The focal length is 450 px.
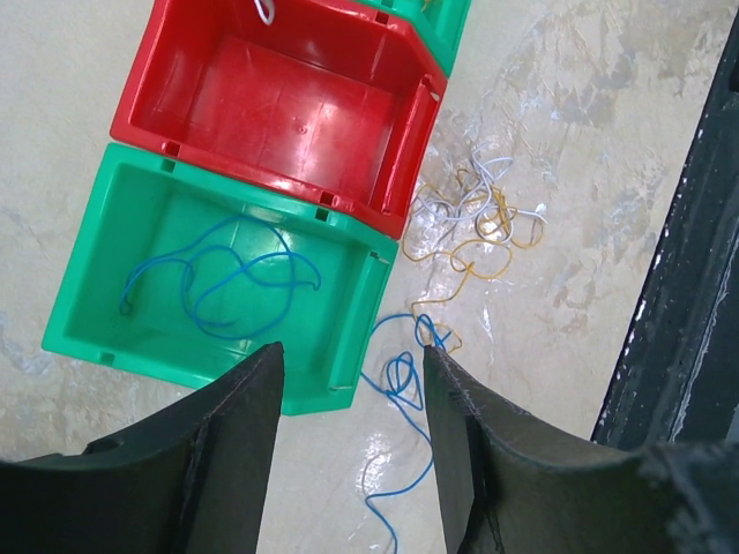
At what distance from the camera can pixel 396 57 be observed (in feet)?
0.95

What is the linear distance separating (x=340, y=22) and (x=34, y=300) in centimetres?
28.1

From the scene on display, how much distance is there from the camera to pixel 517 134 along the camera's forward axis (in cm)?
35.8

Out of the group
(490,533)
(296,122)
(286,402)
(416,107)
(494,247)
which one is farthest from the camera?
(494,247)

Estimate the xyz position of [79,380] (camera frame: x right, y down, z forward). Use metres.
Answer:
(-0.212, 0.071, 0.318)

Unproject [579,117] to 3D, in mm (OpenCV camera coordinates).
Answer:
(165, -134, 365)

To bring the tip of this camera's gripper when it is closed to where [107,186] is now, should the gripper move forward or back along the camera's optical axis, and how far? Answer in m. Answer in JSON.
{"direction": "forward", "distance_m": 0.097}

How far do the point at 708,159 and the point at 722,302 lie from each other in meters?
0.12

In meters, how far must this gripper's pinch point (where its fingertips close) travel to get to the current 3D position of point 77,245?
0.19

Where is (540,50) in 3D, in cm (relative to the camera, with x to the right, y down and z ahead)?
(13.2, -18.6, 36.0)

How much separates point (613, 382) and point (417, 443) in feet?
0.56

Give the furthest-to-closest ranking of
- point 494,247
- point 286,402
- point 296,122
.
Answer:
point 494,247 → point 296,122 → point 286,402

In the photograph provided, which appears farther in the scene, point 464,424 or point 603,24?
point 603,24

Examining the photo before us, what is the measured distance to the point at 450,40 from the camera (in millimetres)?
312

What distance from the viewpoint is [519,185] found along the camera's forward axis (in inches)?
14.12

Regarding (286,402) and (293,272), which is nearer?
(286,402)

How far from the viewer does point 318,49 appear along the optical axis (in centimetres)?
30.8

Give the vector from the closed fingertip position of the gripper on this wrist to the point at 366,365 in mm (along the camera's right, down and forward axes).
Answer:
(0, 40, 196)

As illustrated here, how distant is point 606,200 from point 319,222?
9.82 inches

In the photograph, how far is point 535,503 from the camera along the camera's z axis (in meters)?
0.05

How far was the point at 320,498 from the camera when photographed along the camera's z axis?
1.118 ft

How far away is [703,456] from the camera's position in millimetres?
33

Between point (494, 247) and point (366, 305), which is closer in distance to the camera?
point (366, 305)

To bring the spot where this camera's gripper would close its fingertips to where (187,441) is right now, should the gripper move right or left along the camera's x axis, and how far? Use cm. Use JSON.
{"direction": "left", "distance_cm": 2.3}

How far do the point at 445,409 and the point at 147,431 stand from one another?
62 millimetres

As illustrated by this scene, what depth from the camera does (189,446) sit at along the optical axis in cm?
7.3

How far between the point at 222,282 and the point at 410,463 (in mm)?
199
